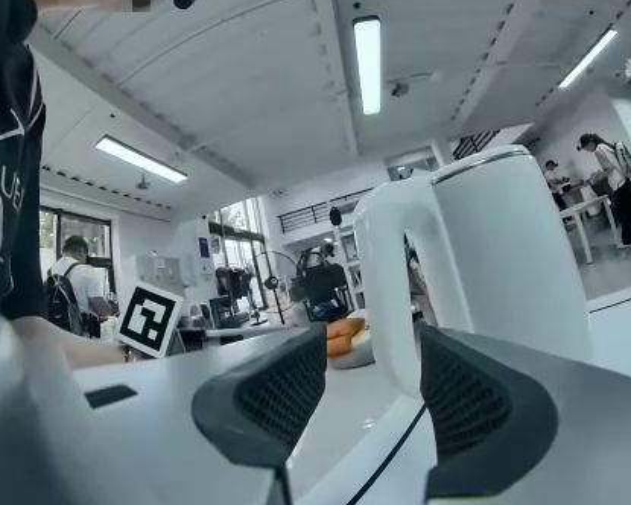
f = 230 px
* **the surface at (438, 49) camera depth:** 1.6 meters
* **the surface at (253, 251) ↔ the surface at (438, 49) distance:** 5.5 meters
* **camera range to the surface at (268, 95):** 2.2 meters
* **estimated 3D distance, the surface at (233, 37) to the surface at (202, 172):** 2.3 meters
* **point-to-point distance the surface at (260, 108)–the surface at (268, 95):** 0.2 meters
